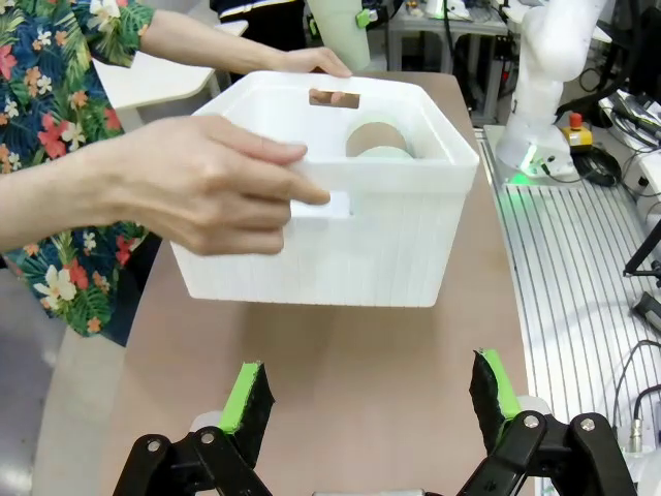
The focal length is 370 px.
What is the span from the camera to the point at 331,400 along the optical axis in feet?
1.514

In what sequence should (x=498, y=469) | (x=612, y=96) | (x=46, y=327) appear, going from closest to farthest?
(x=498, y=469)
(x=612, y=96)
(x=46, y=327)

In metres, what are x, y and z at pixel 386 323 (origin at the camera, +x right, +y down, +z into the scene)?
(0.077, 0.097, 0.518)

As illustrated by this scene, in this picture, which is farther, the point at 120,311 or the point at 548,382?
the point at 120,311

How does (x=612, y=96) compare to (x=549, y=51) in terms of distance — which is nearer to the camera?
(x=549, y=51)

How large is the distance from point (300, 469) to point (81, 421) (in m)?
1.485

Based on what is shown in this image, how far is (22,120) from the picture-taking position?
350 mm

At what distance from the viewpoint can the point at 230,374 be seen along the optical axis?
0.491 metres

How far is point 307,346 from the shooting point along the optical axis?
1.666ft

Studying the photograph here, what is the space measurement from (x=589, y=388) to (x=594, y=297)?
20.1 centimetres

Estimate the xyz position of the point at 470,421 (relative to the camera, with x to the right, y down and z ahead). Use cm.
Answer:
(17.8, 21.2, 42.7)

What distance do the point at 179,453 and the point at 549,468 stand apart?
10.6 centimetres

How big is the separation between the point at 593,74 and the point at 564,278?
270.9cm

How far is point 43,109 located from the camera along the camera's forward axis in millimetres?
380

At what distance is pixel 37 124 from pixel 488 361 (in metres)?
0.566

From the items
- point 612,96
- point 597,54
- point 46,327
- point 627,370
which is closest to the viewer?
point 627,370

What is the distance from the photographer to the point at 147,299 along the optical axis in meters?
0.573

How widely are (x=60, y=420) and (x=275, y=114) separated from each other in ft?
5.652

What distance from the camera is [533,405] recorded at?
0.098 metres

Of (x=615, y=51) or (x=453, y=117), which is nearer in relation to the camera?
(x=453, y=117)

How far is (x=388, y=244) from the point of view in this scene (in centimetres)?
30.2

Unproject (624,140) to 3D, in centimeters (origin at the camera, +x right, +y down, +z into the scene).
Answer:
(82.2, -32.3, 78.8)

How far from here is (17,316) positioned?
1.645m
